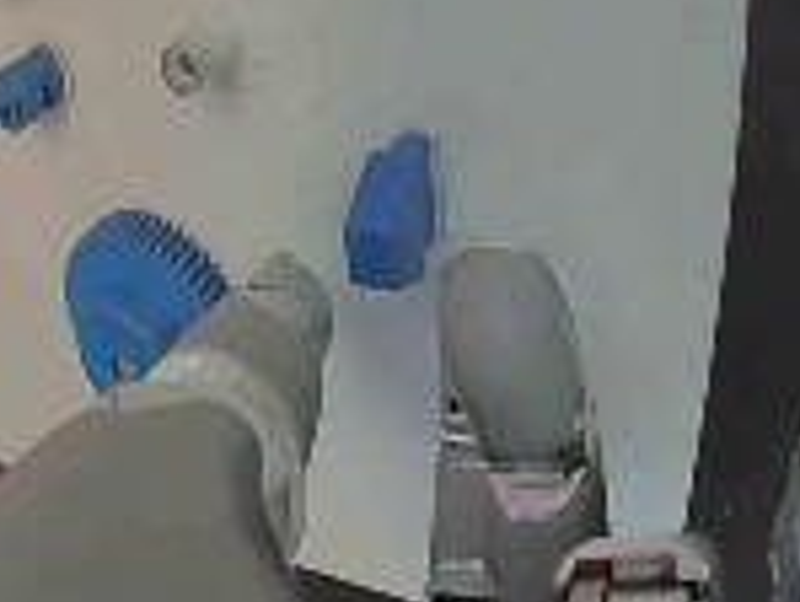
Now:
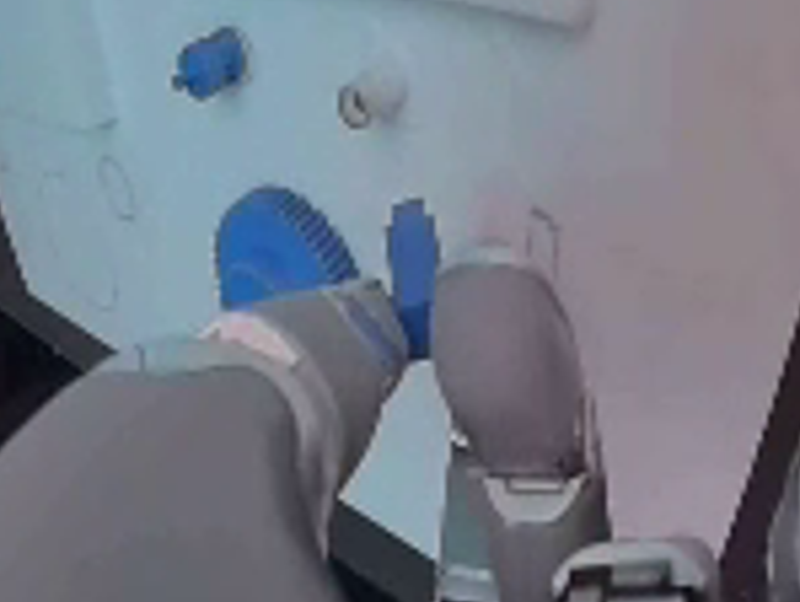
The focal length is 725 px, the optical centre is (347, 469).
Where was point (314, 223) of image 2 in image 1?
[165, 235]
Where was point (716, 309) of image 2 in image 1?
[639, 176]
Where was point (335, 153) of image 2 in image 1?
[172, 141]
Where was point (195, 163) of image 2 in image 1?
[31, 213]
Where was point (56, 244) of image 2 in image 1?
out of view
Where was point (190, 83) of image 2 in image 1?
[3, 114]
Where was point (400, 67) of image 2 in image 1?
[228, 15]
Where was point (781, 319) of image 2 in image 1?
[716, 164]
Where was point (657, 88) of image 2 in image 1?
out of view
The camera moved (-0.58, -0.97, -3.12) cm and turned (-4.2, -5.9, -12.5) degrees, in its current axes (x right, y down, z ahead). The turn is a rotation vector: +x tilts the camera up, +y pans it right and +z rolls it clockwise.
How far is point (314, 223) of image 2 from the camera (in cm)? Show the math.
Same point in image 1: (165, 235)
Lens distortion: too large to triangulate
Estimated depth ≈ 20.6 cm
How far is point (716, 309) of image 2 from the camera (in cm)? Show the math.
Same point in image 1: (639, 176)
Lens distortion: too large to triangulate
Estimated depth ≈ 14.4 cm
